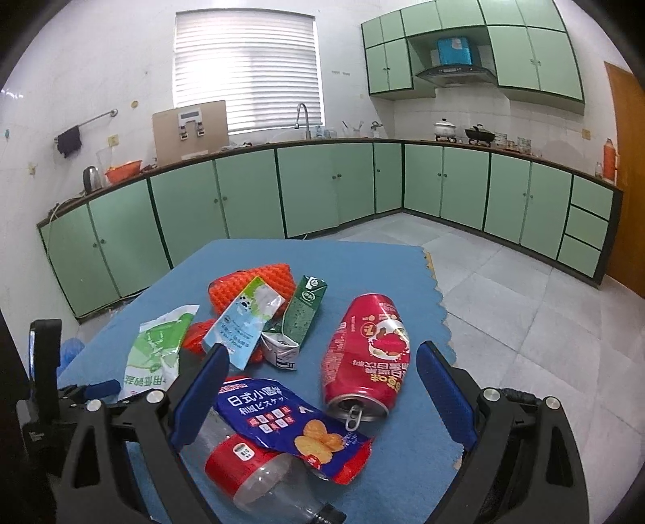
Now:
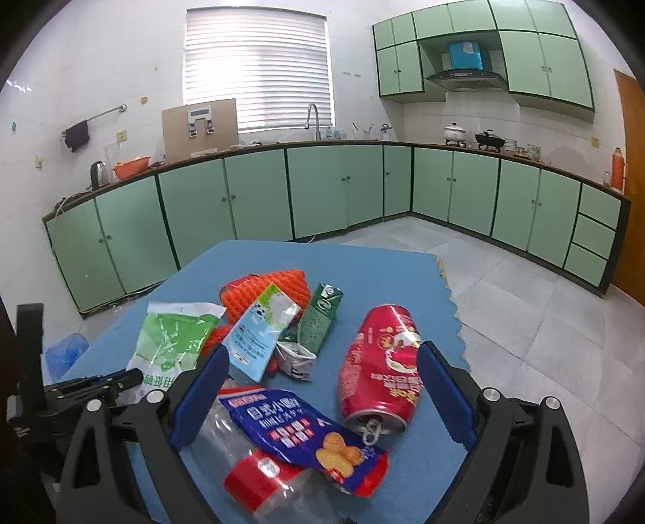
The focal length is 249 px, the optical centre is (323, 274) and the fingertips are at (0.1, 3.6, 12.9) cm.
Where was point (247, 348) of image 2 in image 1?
[233, 338]
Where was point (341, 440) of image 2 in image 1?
[322, 427]
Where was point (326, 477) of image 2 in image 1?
[305, 464]
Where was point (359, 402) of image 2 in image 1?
[340, 387]
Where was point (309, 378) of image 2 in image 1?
[293, 367]
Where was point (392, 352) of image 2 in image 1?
[374, 339]
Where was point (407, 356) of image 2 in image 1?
[389, 343]
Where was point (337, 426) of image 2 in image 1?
[320, 414]
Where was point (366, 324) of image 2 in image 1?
[349, 313]
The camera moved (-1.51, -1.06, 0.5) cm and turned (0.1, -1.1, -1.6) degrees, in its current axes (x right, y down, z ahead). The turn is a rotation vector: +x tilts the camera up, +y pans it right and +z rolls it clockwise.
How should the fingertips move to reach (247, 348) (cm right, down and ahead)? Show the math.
In image 1: (233, 338)
Lens distortion: too large to triangulate
Depth by eye ≈ 22.9 cm
Right of the camera ≈ -7.4 cm
Down from the camera ≈ 7.3 cm
Offset = (right, down, depth) − fingertips = (-7.4, 7.3, 22.9) − (0.1, 3.6, 12.9) = (-7.5, 3.7, 10.0) cm
Between the fingers? no
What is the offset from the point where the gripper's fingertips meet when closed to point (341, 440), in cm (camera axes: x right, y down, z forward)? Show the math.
In image 1: (322, 427)
Lens distortion: too large to triangulate
Depth by eye ≈ 16.9 cm
Right of the camera ≈ 1.5 cm
Down from the camera ≈ 13.5 cm
Offset = (right, down, depth) − fingertips = (1.5, 13.5, 16.9) − (0.1, 3.6, 12.9) = (1.4, 9.9, 4.0) cm
Between the fingers? no
